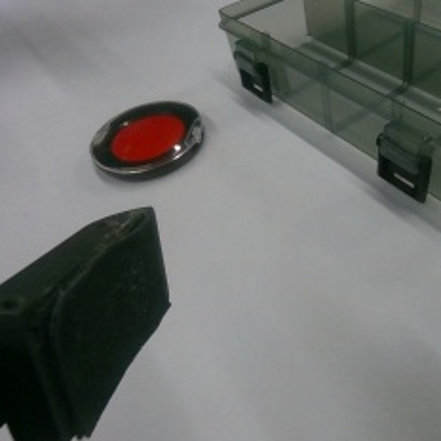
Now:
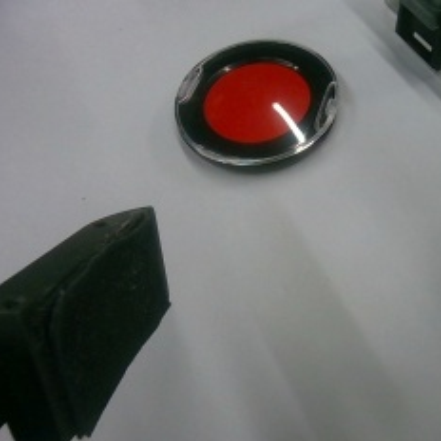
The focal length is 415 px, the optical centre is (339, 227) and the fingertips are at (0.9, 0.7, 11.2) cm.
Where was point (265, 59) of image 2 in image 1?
[152, 114]
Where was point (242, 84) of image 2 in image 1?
[137, 130]
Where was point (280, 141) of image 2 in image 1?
[164, 154]
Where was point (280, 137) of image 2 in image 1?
[164, 153]
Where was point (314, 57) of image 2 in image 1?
[185, 106]
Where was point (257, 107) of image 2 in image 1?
[148, 140]
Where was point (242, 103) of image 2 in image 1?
[138, 140]
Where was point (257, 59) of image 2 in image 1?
[147, 114]
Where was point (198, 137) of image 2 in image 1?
[108, 162]
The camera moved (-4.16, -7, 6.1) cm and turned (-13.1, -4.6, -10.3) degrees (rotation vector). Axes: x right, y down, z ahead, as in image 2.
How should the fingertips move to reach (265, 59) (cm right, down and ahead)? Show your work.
In image 1: (152, 114)
Lens distortion: small
Corrected for the turn = (152, 114) rotated by (13.1, 4.6, 10.3) degrees = (207, -23)
Shift in y = -23 - 59 = -82 px
Pixels from centre = -23 - 227 = -250 px
Depth = (focal length * move down - pixels from centre * move ahead) / shift = (415 * (-7) - (-250) * 6.1) / (-82) = (-2905 - (-1525)) / (-82) = -1380 / (-82) = 16.8 cm
Right of the camera = (x - centre x) * depth / focal length = (265 - 339) * 16.8 / 415 = -3.0 cm
Down from the camera = (y - centre y) * depth / focal length = (59 - 227) * 16.8 / 415 = -6.8 cm
From the fingertips = (right, down, depth) - fingertips = (-3.0, -6.8, 16.8) - (0.9, 0.7, 11.2) = (-3.9, -7.5, 5.6) cm
Between the fingers? no
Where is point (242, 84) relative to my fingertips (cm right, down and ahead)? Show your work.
In image 1: (137, 130)
Lens distortion: small
Corrected for the turn = (137, 130) rotated by (13.1, 4.6, 10.3) degrees = (190, -7)
Shift in y = -7 - 84 = -91 px
Pixels from centre = -7 - 227 = -234 px
Depth = (focal length * move down - pixels from centre * move ahead) / shift = (415 * (-7) - (-234) * 6.1) / (-91) = (-2905 - (-1427.4)) / (-91) = -1477.6 / (-91) = 16.2 cm
Right of the camera = (x - centre x) * depth / focal length = (242 - 339) * 16.2 / 415 = -3.8 cm
Down from the camera = (y - centre y) * depth / focal length = (84 - 227) * 16.2 / 415 = -5.6 cm
From the fingertips = (right, down, depth) - fingertips = (-3.8, -5.6, 16.2) - (0.9, 0.7, 11.2) = (-4.7, -6.3, 5.0) cm
Between the fingers? no
